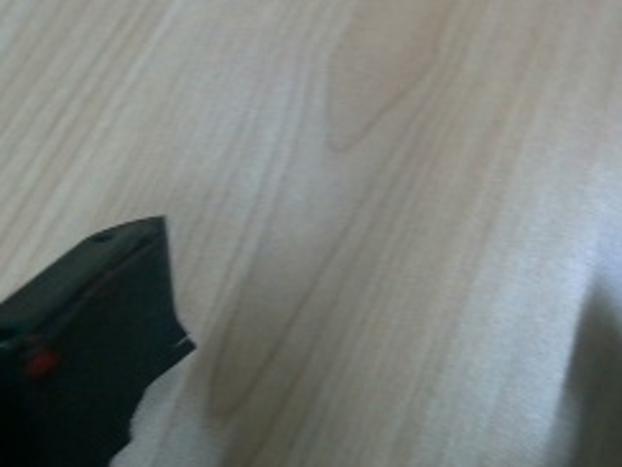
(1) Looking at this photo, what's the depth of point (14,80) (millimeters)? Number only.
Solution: 138
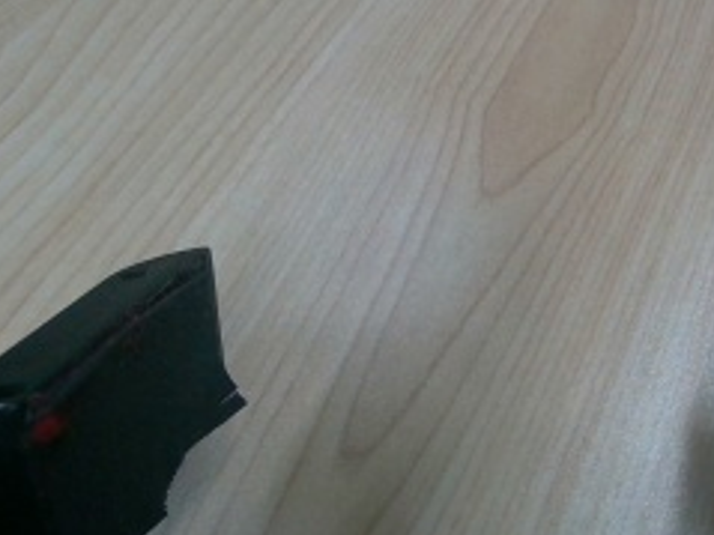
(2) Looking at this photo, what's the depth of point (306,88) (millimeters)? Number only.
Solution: 157
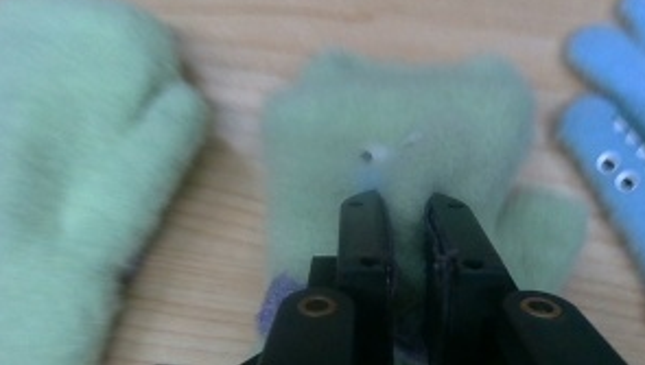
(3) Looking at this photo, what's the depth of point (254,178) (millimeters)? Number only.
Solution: 146
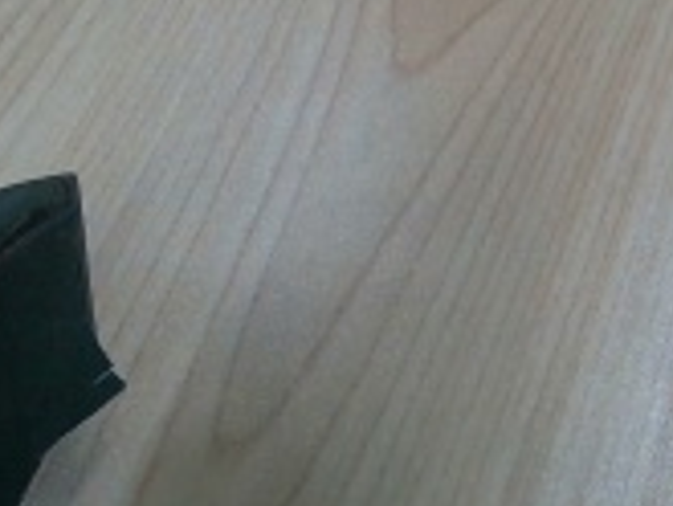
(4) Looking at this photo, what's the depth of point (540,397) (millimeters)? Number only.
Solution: 106
